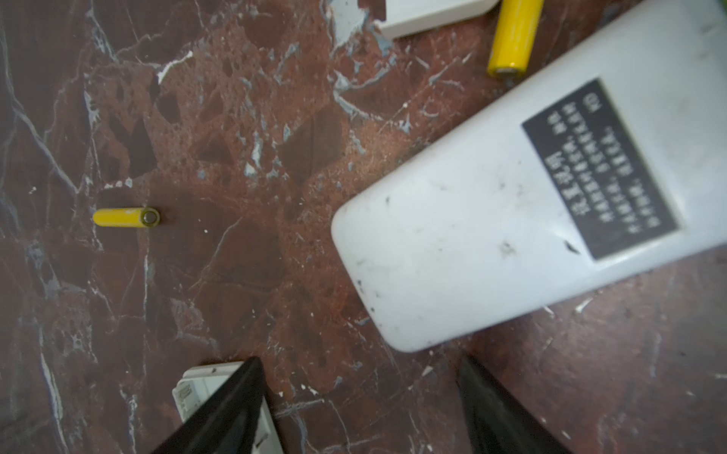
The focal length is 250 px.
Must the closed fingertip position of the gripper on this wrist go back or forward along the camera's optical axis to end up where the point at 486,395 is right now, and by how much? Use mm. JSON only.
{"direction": "back", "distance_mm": 20}

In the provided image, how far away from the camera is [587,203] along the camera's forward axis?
0.063 m

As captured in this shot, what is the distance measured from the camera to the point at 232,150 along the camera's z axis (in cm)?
12.0

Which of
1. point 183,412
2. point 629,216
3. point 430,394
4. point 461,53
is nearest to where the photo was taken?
point 629,216

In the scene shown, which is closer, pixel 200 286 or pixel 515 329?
pixel 515 329

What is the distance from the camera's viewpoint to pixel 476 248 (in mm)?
73

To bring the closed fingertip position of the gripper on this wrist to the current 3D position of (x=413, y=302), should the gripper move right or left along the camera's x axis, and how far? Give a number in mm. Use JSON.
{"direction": "right", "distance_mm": 17}

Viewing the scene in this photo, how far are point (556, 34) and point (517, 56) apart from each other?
0.015 meters

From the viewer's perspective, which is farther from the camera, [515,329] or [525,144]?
[515,329]

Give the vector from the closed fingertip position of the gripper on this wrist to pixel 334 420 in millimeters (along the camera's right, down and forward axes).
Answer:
(-13, 36, 28)

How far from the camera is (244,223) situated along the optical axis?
12.4cm

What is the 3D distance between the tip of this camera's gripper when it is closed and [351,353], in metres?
0.020

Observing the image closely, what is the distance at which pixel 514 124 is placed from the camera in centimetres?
6.6

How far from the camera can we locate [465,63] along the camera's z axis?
0.082 m

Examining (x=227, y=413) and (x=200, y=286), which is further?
(x=200, y=286)

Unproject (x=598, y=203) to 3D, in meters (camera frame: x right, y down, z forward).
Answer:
(0.058, -0.005, 0.062)

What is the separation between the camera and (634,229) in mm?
61

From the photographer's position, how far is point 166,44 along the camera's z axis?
124 mm

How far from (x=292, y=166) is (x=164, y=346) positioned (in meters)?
0.144

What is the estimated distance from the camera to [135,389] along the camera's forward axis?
0.589ft

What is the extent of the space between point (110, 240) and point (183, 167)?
0.084 metres

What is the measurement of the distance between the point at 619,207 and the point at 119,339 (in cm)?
27.0

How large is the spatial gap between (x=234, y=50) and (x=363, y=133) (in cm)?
7.0

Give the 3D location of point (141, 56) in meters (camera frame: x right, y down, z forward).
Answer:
(-0.114, -0.082, 0.131)

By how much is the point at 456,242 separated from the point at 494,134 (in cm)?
2.9

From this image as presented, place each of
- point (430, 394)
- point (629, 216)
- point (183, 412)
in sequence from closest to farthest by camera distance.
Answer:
point (629, 216) < point (430, 394) < point (183, 412)

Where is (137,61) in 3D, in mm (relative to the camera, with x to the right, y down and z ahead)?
(-117, -80, 133)
